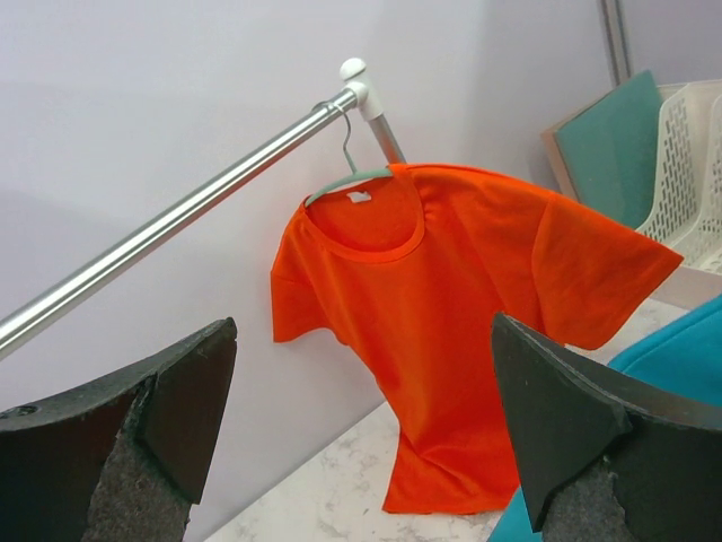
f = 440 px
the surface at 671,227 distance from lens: 83 cm.
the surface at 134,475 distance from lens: 8 cm.
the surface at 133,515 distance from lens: 8 cm.
